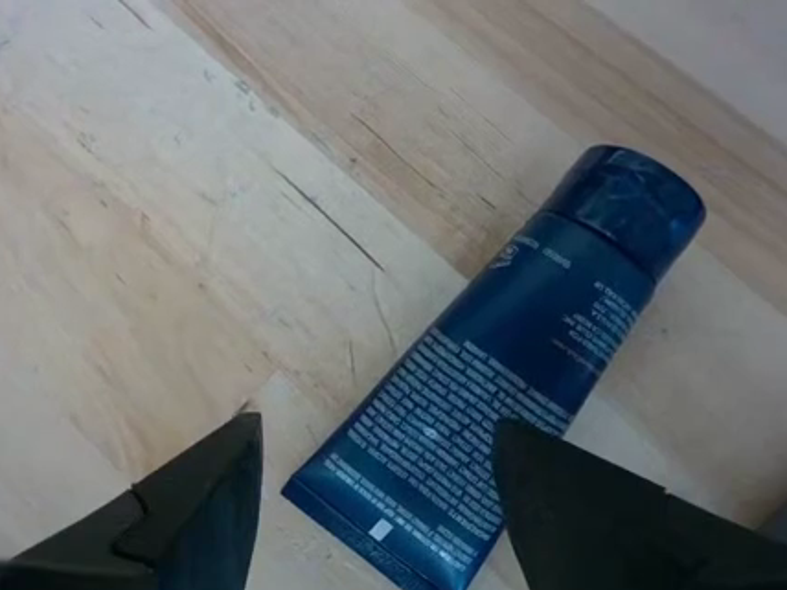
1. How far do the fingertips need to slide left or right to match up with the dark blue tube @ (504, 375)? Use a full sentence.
I need to move sideways to line up with the dark blue tube @ (504, 375), and the move is 29 mm to the right.
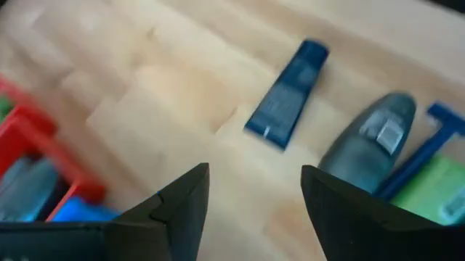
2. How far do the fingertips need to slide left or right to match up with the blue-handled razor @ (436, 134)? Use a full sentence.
I need to move sideways to line up with the blue-handled razor @ (436, 134), and the move is 169 mm to the right.
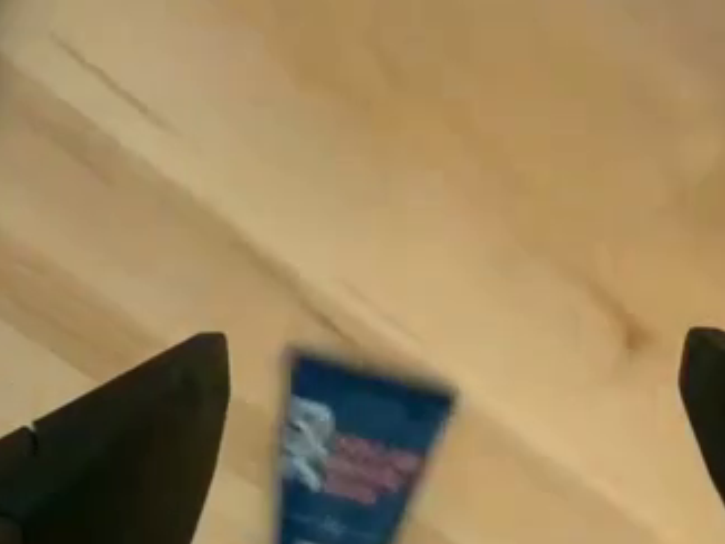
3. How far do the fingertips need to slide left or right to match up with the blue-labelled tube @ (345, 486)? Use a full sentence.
I need to move sideways to line up with the blue-labelled tube @ (345, 486), and the move is 27 mm to the left.
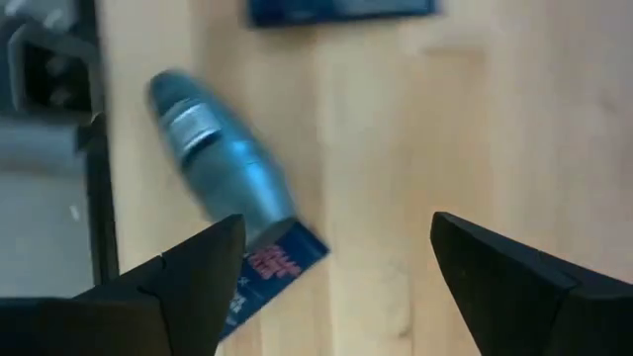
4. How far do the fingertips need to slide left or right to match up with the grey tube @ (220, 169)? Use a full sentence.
I need to move sideways to line up with the grey tube @ (220, 169), and the move is 55 mm to the left.
